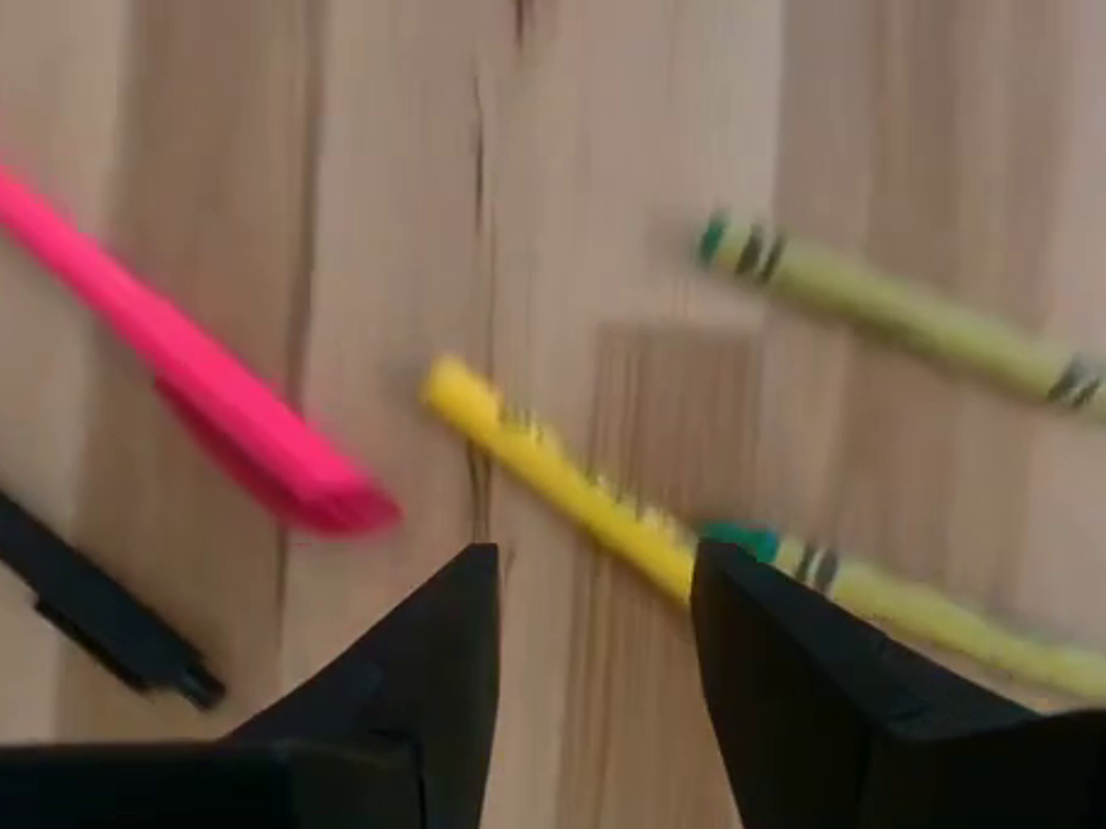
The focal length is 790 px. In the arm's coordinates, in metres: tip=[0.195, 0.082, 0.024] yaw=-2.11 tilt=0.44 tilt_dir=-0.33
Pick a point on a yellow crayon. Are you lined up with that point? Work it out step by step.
Yellow crayon: at (542, 473)
Going straight down, the gripper lands at: (598, 552)
Error right in the image: about -0.011 m
Error up in the image: about 0.014 m
Image right, in the arm's axes = (cos(yaw), sin(yaw)) = (cos(-2.11), sin(-2.11)) = (-0.513, -0.858)
Image up, in the arm's axes = (-sin(yaw), cos(yaw)) = (0.858, -0.513)
Move = error right * image right + error up * image up = -0.011 * (-0.513, -0.858) + 0.014 * (0.858, -0.513) = (0.018, 0.002) m
Target = tip + move = (0.195, 0.082) + (0.018, 0.002) = (0.213, 0.084) m
Length of the move = sqrt(0.018^2 + 0.002^2) = 0.018 m
Lined up (within 0.02 m)? 0.018 < 0.02, so yes
